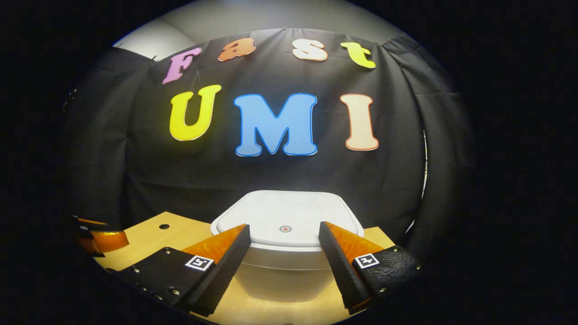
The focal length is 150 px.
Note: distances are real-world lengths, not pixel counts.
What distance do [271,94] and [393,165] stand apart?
2.149 ft

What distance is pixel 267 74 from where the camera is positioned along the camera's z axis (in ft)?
1.687

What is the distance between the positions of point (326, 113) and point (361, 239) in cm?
54.7

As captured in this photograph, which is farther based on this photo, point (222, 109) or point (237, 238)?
point (222, 109)

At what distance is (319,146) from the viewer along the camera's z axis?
555 millimetres

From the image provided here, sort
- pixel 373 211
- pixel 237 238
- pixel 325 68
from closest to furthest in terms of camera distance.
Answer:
1. pixel 237 238
2. pixel 325 68
3. pixel 373 211

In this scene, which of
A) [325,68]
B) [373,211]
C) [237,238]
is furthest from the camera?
[373,211]

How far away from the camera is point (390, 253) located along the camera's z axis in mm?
61

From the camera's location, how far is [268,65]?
508 mm

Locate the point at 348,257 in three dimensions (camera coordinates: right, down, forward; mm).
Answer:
(45, 75, 77)

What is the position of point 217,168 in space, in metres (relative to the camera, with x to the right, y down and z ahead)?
(-0.296, 0.011, 0.568)

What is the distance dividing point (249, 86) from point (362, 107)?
506mm

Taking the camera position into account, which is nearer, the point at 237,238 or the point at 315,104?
the point at 237,238

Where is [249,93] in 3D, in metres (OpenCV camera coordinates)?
(-0.161, -0.350, 0.525)

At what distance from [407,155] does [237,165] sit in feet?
2.612

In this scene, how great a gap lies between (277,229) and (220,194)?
51.0 centimetres

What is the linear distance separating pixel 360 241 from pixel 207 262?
0.121m

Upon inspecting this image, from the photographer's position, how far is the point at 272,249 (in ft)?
0.434

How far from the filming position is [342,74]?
0.509m

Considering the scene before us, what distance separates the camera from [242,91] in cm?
52.3

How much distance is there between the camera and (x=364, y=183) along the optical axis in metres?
0.565

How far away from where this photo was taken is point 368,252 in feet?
0.255
